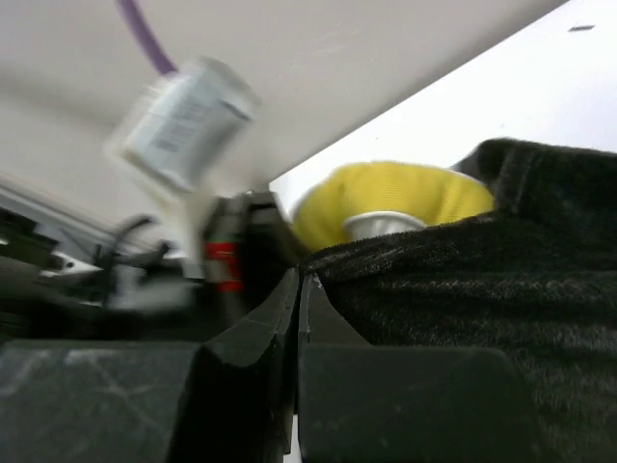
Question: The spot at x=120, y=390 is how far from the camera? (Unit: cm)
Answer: 3.1

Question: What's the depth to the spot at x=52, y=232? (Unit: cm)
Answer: 68.1

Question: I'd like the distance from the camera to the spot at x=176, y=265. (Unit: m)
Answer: 0.176

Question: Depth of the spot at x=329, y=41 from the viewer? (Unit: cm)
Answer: 58.3

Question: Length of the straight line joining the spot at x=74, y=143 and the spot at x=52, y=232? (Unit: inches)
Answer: 7.1

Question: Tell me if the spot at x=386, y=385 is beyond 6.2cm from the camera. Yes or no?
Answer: no

